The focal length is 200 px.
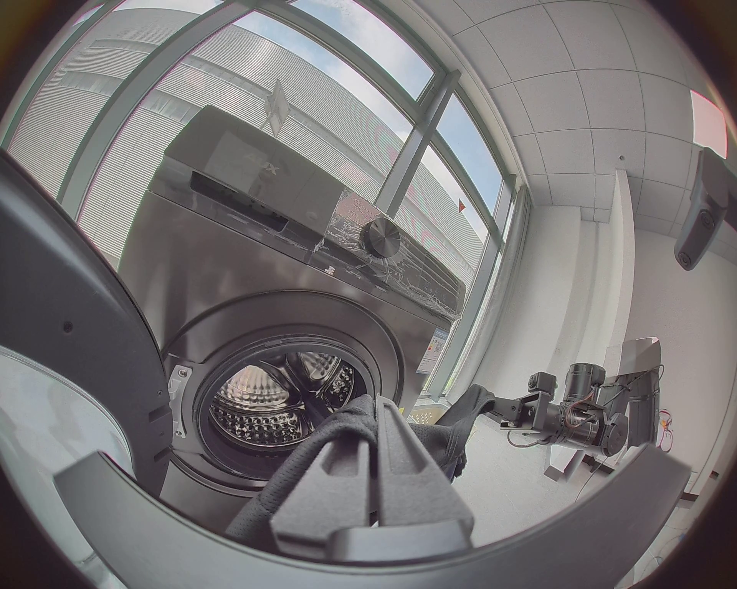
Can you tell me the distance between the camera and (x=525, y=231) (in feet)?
7.04

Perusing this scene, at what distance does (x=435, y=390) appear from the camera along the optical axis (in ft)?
6.49

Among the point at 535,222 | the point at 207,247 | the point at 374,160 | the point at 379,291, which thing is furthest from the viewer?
the point at 535,222

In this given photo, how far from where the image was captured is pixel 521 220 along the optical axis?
205.7 centimetres

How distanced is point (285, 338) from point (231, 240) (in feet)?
0.47

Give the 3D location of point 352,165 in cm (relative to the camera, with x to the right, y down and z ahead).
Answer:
(-9.6, -75.5, 103.9)

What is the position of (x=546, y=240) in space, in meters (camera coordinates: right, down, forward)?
(2.298, -0.694, 2.002)

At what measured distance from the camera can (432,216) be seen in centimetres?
143.4

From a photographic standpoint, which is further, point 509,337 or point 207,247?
point 509,337

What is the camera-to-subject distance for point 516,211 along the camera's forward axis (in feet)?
6.85

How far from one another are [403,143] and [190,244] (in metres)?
1.50

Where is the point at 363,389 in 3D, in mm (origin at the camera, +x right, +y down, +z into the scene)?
(-10, 190, 372)

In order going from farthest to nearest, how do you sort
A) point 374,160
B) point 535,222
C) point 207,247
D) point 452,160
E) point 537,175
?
point 535,222 > point 537,175 > point 452,160 > point 374,160 > point 207,247

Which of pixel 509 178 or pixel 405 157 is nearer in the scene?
pixel 405 157

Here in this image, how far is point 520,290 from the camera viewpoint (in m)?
2.07

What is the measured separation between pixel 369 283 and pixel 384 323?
0.268 feet

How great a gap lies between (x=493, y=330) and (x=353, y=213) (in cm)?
228.9

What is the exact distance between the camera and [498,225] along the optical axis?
2056mm

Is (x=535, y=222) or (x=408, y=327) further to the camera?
(x=535, y=222)

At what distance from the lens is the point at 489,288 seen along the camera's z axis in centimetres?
204.7

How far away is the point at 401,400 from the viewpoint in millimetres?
428

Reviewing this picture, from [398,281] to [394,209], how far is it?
900 mm

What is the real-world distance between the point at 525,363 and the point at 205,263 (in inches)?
104.54
